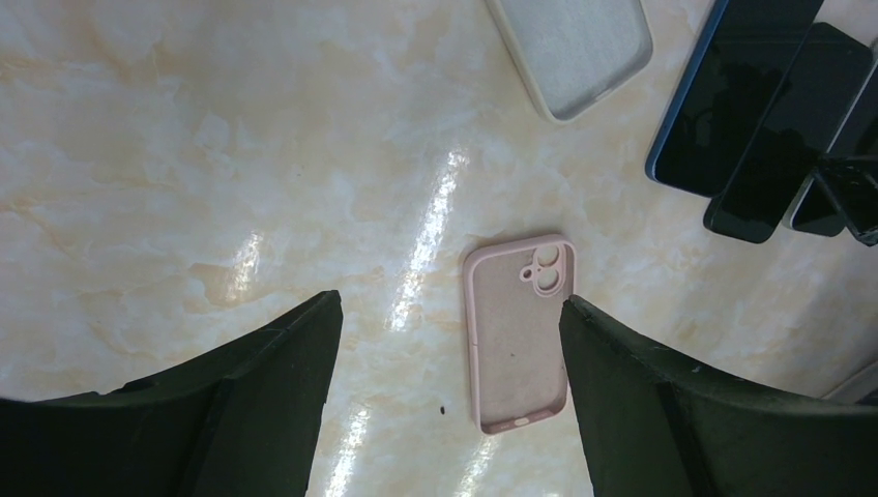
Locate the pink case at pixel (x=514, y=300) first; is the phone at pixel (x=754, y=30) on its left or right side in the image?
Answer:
Right
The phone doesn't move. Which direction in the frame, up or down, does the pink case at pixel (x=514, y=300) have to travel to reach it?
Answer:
Up
